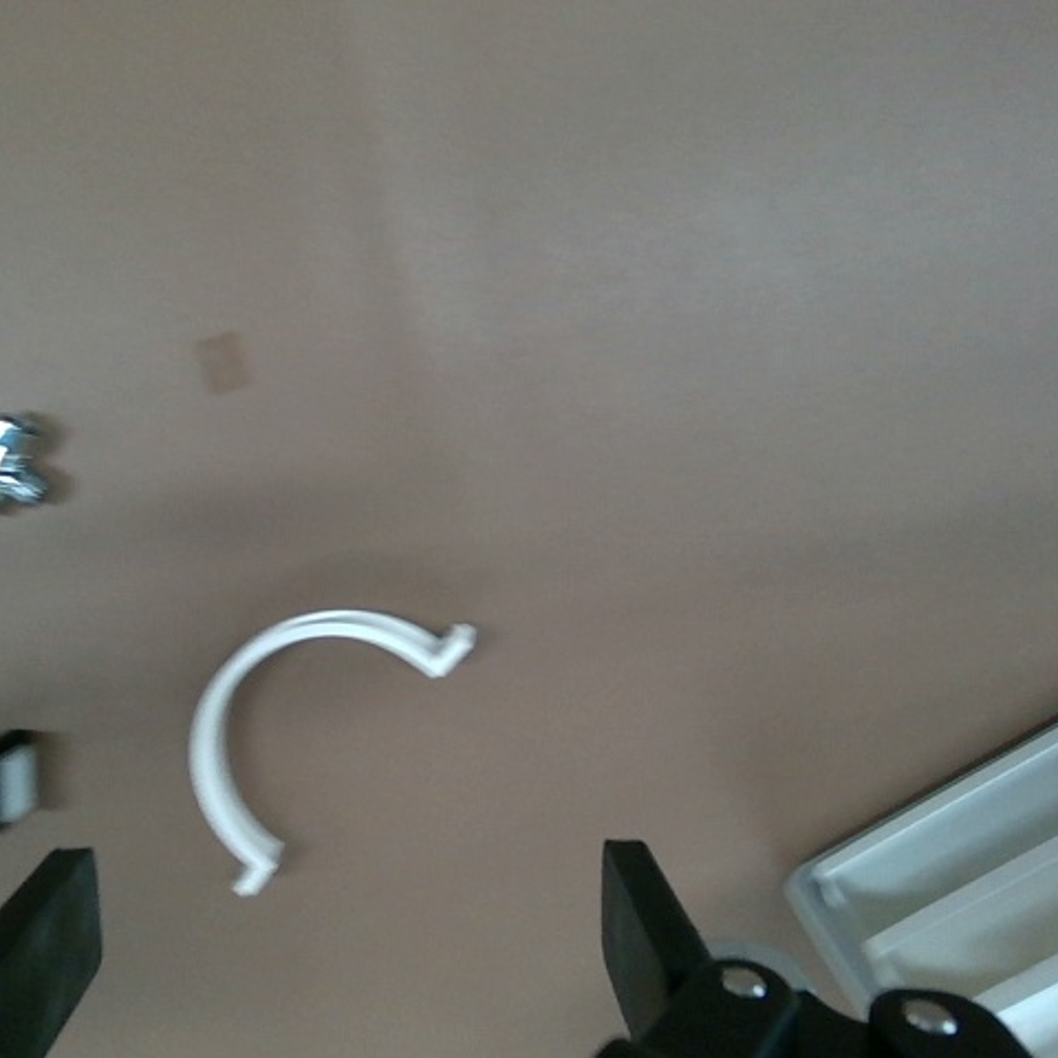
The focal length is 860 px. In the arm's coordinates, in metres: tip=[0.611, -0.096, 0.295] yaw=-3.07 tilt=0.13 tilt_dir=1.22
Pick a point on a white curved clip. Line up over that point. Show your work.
White curved clip: pixel (428, 651)
Spot straight below the gripper: (419, 537)
Gap right in the image ≈ 0.005 m
Gap up in the image ≈ -0.059 m
Image right, in the arm's axes = (cos(yaw), sin(yaw)) = (cos(-3.07), sin(-3.07)) = (-0.997, -0.072)
Image up, in the arm's axes = (-sin(yaw), cos(yaw)) = (0.072, -0.997)
Move = gap right · image right + gap up · image up = 0.005 · (-0.997, -0.072) + (-0.059) · (0.072, -0.997) = (-0.009, 0.058) m
New position = tip + move = (0.611, -0.096) + (-0.009, 0.058) = (0.602, -0.038) m
Length of the move = √((-0.009)² + 0.058²) = 0.059 m
Lined up before the move (within 0.02 m)? 0.059 ≥ 0.02, so no
